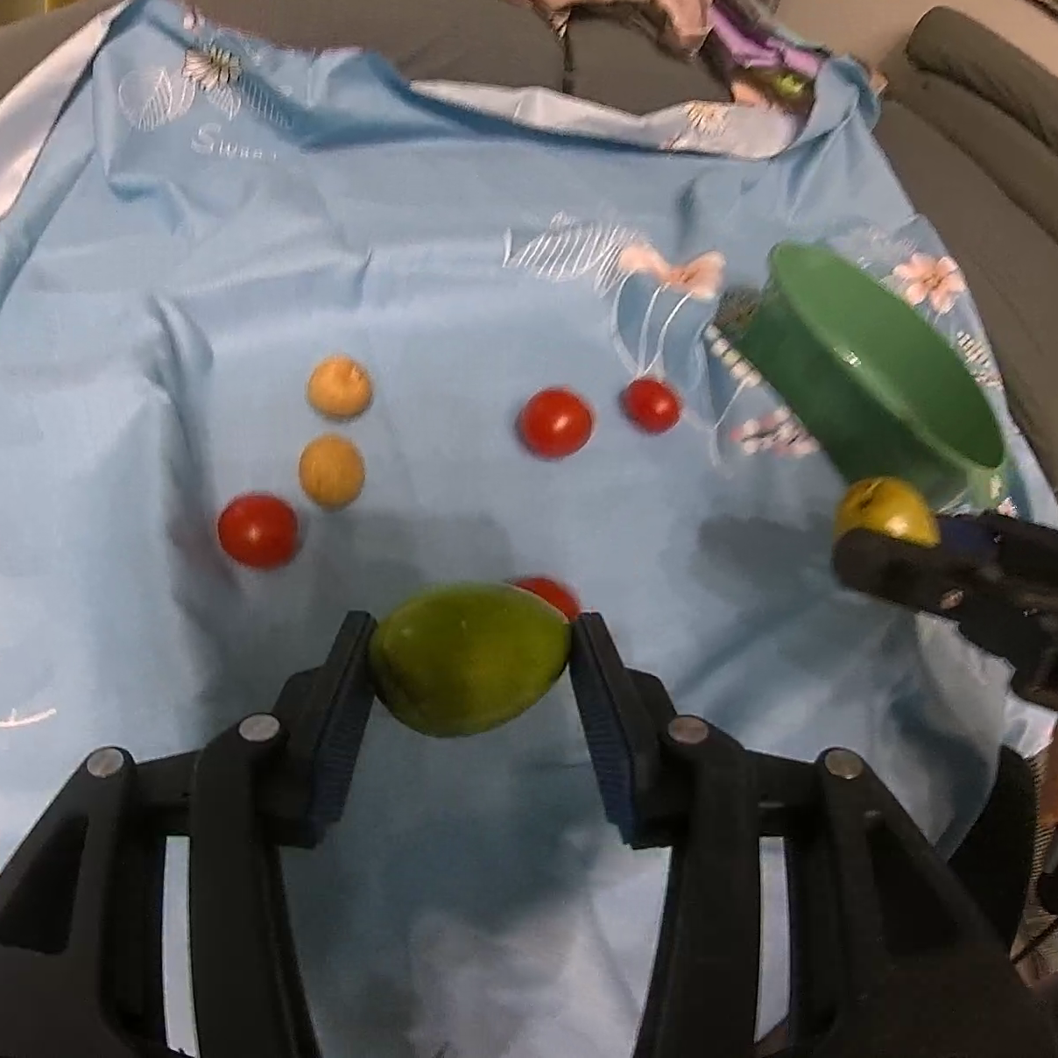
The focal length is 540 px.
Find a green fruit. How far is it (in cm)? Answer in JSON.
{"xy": [461, 656], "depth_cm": 9.6}
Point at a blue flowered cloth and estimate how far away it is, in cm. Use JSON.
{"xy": [189, 209], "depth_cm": 29.0}
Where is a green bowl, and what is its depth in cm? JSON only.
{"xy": [924, 439], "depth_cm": 19.2}
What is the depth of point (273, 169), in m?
0.354
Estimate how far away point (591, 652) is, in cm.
10.3
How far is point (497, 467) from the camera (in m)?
0.231
